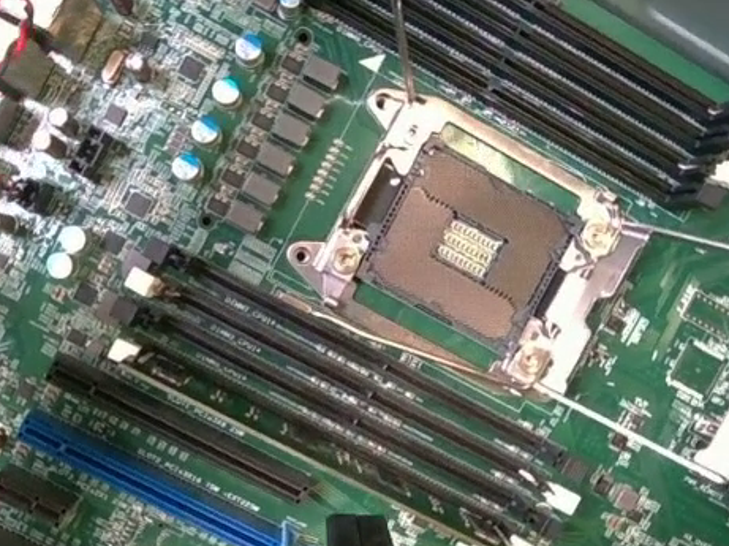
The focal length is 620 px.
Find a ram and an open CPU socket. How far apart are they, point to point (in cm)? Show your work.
Ram: at (343, 371), depth ~ 20.8 cm
Open CPU socket: at (462, 244), depth ~ 20.9 cm
Offset in the image plane ~ 5.8 cm
Depth offset = 20.9 - 20.8 = 0.1 cm
Distance = sqrt(offset in the image plane**2 + depth offset**2) = sqrt(5.8**2 + 0.1**2) = 5.8 cm
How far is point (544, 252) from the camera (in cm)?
20.9
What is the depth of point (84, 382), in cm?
19.4
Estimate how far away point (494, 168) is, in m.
0.208
